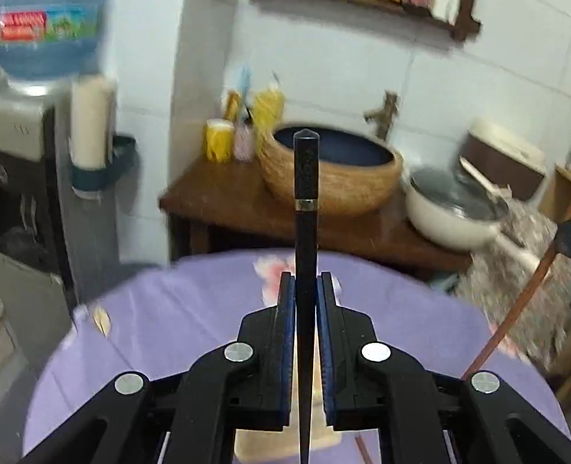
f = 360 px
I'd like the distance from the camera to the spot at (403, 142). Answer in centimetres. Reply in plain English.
Seen from the camera, the spot at (403, 142) lies at a depth of 113.8 centimetres.
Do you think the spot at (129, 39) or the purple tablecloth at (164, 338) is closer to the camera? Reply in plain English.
The nearer to the camera, of the spot at (129, 39) and the purple tablecloth at (164, 338), is the purple tablecloth at (164, 338).
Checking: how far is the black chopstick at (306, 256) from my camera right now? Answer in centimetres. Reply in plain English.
The black chopstick at (306, 256) sits 11.3 centimetres from the camera.
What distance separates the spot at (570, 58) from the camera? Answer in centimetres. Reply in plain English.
Seen from the camera, the spot at (570, 58) lies at a depth of 86.5 centimetres.
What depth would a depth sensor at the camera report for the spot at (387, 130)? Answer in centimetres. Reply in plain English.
In this image, the depth of the spot at (387, 130) is roughly 104.3 centimetres.
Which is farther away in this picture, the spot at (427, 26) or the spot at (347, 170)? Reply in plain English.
Seen from the camera, of the spot at (427, 26) and the spot at (347, 170) the further one is the spot at (427, 26).
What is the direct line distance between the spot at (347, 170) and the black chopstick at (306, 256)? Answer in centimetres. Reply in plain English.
The estimated distance from the black chopstick at (306, 256) to the spot at (347, 170) is 68.8 centimetres.
